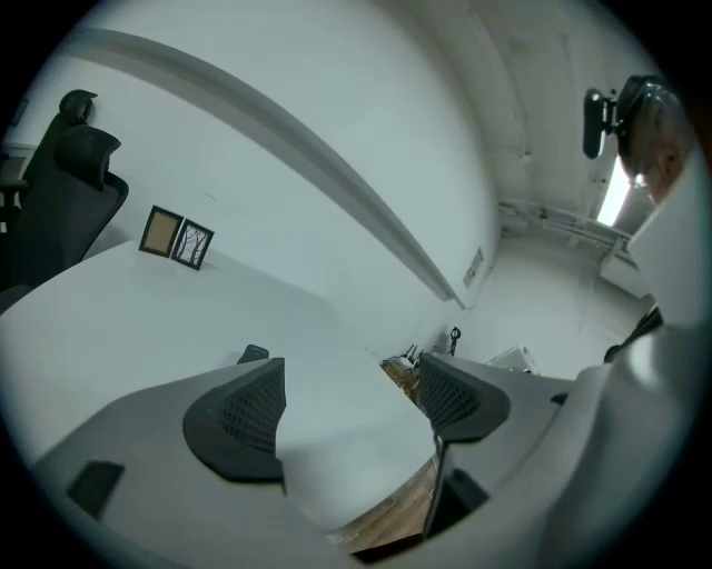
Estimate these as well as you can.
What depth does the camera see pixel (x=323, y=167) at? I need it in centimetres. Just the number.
77.5
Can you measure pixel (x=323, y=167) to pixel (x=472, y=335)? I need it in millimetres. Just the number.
2800
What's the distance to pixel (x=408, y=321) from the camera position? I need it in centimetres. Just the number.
178.7
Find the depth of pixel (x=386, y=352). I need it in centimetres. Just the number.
181.9
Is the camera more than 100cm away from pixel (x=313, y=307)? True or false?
false
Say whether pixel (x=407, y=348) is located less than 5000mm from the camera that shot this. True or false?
true
